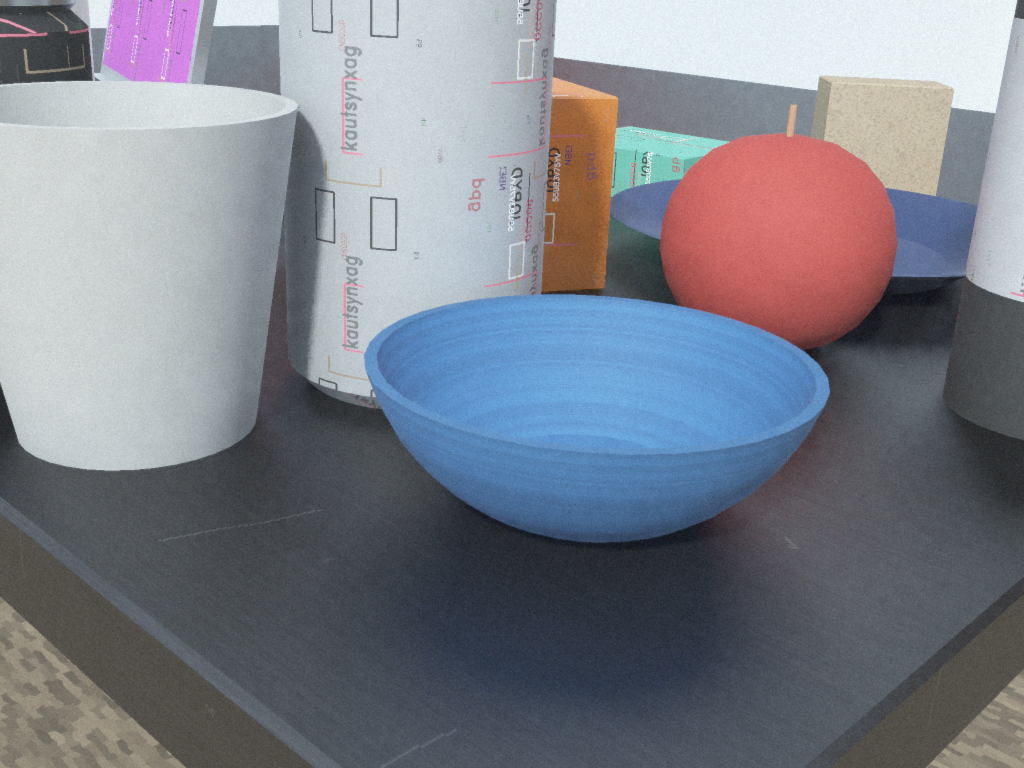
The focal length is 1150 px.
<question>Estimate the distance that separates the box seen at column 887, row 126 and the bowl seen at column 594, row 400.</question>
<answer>approx. 0.373 m</answer>
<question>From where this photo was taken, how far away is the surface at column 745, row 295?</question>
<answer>approx. 0.364 m</answer>
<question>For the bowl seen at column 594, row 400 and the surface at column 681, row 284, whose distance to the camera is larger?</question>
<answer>the surface at column 681, row 284</answer>
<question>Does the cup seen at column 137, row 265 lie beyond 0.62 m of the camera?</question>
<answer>nope</answer>
